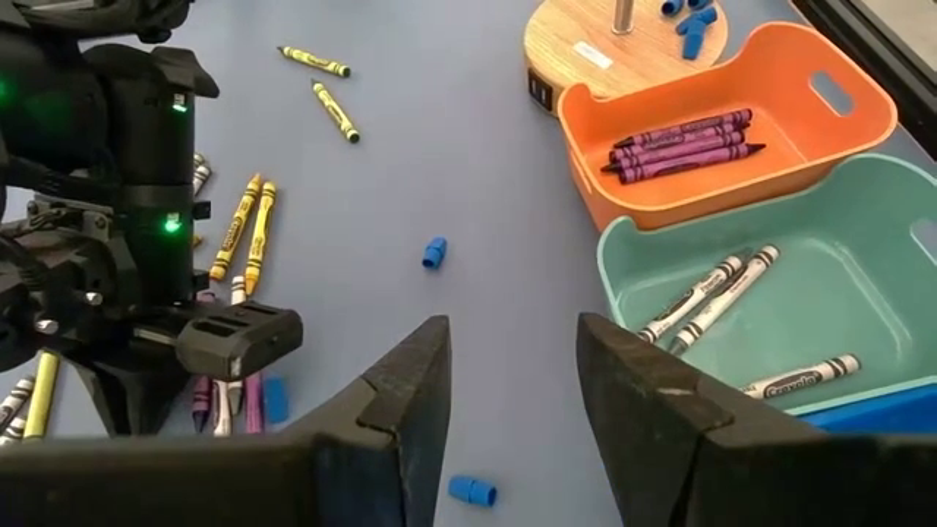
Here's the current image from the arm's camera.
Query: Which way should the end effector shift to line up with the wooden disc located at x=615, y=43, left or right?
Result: The lateral correction needed for the wooden disc located at x=615, y=43 is to the right.
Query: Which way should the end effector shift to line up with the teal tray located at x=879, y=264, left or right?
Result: The lateral correction needed for the teal tray located at x=879, y=264 is to the right.
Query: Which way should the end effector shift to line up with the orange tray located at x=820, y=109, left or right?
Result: The lateral correction needed for the orange tray located at x=820, y=109 is to the right.
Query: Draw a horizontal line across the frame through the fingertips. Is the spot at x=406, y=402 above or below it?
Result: In the frame, the spot at x=406, y=402 is below the fingertips.
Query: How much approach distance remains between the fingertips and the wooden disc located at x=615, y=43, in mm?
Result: Measured along the approach axis, the fingertips are short of the wooden disc located at x=615, y=43 by 269 millimetres.
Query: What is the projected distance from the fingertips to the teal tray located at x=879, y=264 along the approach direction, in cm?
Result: Only counting the approach direction, the teal tray located at x=879, y=264 is forward of the fingertip plane by 13.0 centimetres.
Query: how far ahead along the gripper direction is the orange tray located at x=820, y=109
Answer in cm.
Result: The along-axis distance from the fingertips to the orange tray located at x=820, y=109 works out to 19.1 centimetres.
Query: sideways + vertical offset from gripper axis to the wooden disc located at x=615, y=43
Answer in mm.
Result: In the end effector's frame, pointing the fingers straight at the wooden disc located at x=615, y=43 calls for a shift of 93 millimetres right and 82 millimetres up.
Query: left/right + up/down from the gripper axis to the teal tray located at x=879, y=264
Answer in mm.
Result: To center the teal tray located at x=879, y=264 on the tool axis, the gripper moves 200 millimetres right and 31 millimetres down.
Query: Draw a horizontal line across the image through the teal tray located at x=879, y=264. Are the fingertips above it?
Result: No.
